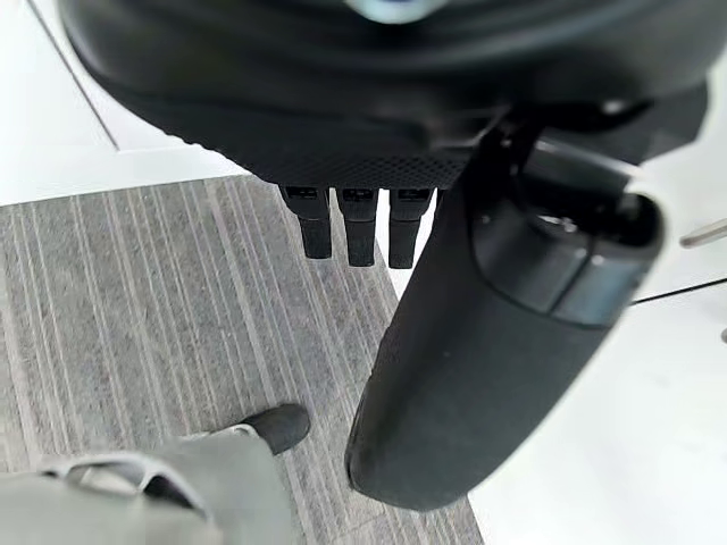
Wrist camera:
**Work out whether pixel [132, 33] or the floor at [136, 308] is the more distant one. Answer in a sentence.**
Comparing the floor at [136, 308] and pixel [132, 33], the more distant object is the floor at [136, 308].

**Which has the larger distance to the camera, pixel [596, 414] or pixel [374, 449]? Answer in a sentence.**
Out of pixel [596, 414] and pixel [374, 449], the one further from the camera is pixel [596, 414].

**Say which is nearer to the lens: pixel [59, 194] or pixel [108, 497]. Answer in a sentence.**
Of pixel [108, 497] and pixel [59, 194], the one nearer the lens is pixel [108, 497].

**What's the range from the camera to pixel [443, 513]? [metres] Round it. Tell me briefly.**
The scene depth at pixel [443, 513] is 0.60 m.

**What is the depth value of pixel [303, 441]? [metres] Round it. Tell me briefly.**
Pixel [303, 441] lies at roughly 0.57 m from the camera.

**What's the length of the vector from the floor at [136, 308] to pixel [303, 441]? [metres] Round it. Answer in a sentence.**
Measured in 3D, the distance from the floor at [136, 308] to pixel [303, 441] is 0.35 m.

